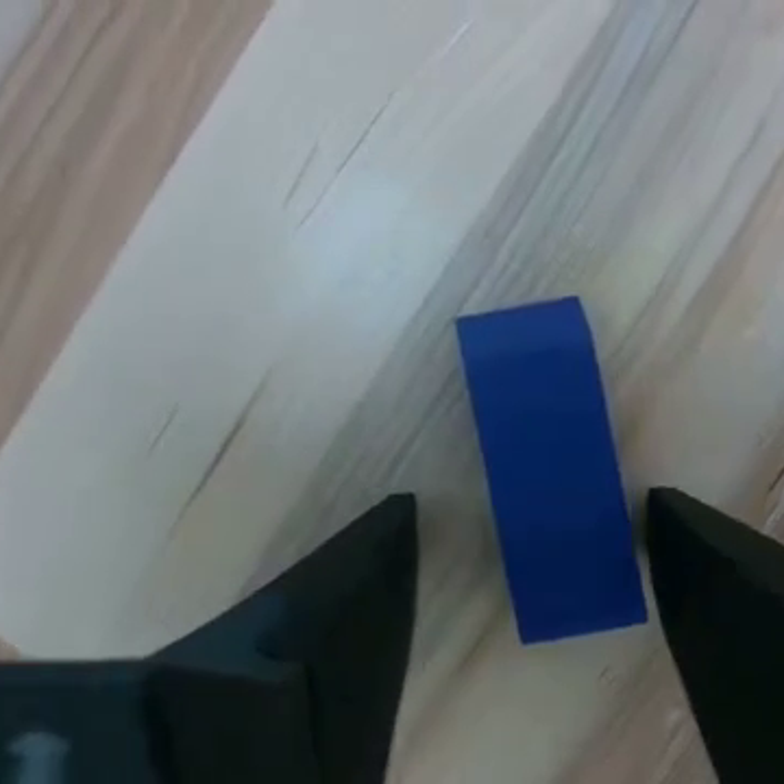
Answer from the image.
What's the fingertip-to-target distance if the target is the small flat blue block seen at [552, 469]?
0.5 in

